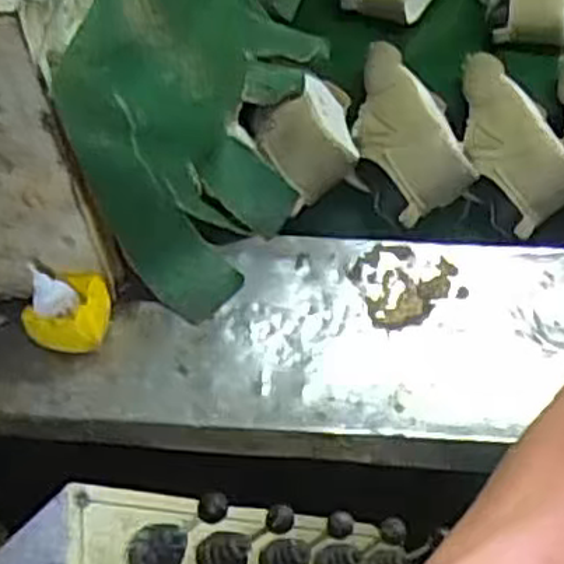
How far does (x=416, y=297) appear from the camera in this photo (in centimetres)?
91.4

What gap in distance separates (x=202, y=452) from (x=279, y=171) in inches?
11.98

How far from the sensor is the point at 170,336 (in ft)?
2.946

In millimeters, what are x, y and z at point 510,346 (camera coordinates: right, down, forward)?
(229, 65, 882)

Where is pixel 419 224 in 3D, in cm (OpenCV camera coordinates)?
(15.1, -6.3, 97.6)

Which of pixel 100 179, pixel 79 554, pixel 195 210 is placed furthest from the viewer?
pixel 195 210

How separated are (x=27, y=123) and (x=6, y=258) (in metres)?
0.189

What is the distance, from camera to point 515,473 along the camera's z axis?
14.60 inches

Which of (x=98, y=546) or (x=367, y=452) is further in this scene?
(x=367, y=452)

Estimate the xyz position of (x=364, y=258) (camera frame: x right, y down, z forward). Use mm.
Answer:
(88, -25, 940)

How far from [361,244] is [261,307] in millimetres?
127

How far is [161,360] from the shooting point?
0.882 m

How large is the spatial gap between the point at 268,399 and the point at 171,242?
0.605ft

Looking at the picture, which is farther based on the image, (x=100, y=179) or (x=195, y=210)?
(x=195, y=210)

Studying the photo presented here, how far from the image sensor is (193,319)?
0.914 m

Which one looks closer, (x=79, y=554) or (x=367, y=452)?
(x=79, y=554)

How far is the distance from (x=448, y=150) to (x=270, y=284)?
258 millimetres

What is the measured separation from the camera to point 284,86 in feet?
3.405

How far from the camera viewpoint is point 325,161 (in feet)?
3.159

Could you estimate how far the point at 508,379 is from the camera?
0.861m

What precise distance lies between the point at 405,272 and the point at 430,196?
0.099 m

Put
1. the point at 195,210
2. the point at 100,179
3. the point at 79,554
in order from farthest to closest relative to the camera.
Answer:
the point at 195,210 > the point at 100,179 > the point at 79,554

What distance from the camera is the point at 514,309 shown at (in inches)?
35.36
